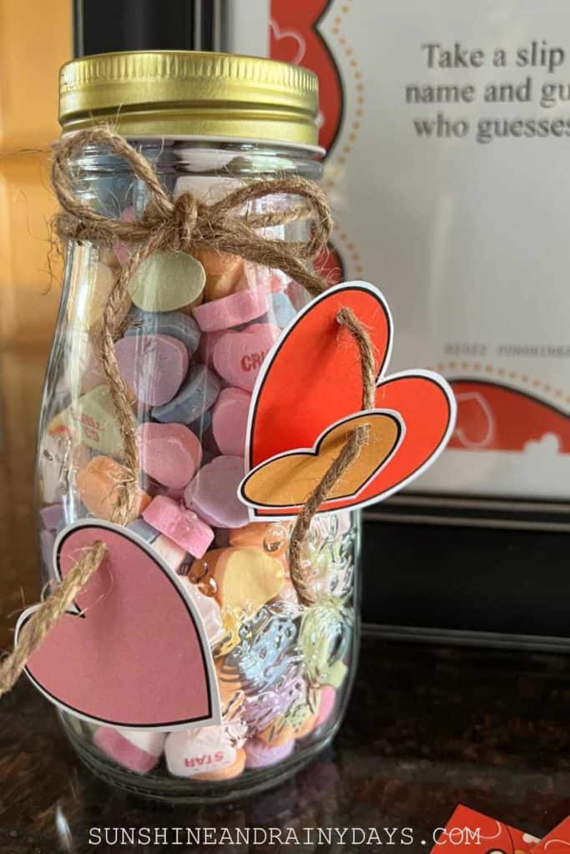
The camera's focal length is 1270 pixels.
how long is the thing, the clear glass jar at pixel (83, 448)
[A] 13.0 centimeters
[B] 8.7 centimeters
[A]

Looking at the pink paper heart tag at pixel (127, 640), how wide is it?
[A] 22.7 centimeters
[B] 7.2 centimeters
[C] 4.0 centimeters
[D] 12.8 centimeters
[C]

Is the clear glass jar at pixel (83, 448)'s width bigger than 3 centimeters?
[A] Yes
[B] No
[A]

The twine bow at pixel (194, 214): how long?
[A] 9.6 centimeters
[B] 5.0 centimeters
[B]

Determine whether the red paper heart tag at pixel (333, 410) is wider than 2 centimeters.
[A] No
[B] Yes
[B]

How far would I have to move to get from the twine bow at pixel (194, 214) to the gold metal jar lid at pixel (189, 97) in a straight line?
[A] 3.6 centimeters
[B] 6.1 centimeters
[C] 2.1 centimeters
[C]

